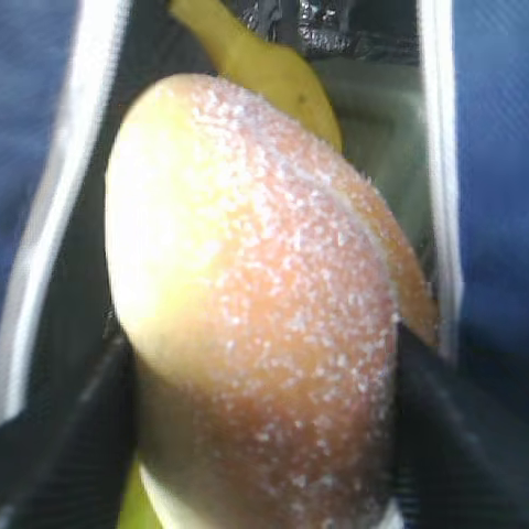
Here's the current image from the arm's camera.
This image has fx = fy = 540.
I need the distance between the fingertips and the bread. In inches, please.
Answer: Approximately 1.6 in
